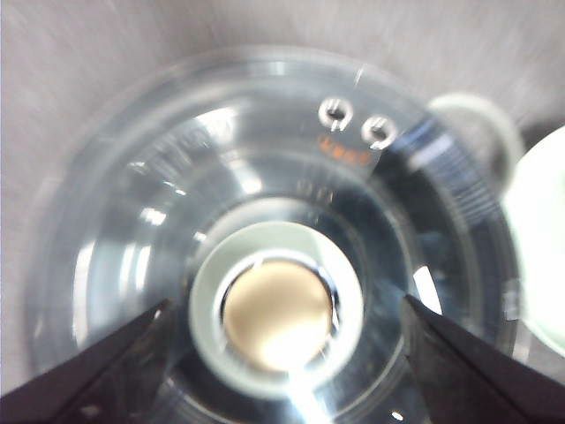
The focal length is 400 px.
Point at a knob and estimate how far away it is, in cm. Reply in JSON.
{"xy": [275, 307], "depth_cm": 14.1}
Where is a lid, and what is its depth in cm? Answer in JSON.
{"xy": [265, 239], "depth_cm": 15.2}
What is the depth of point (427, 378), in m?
0.106
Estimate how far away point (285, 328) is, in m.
0.140
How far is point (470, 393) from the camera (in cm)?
8.6
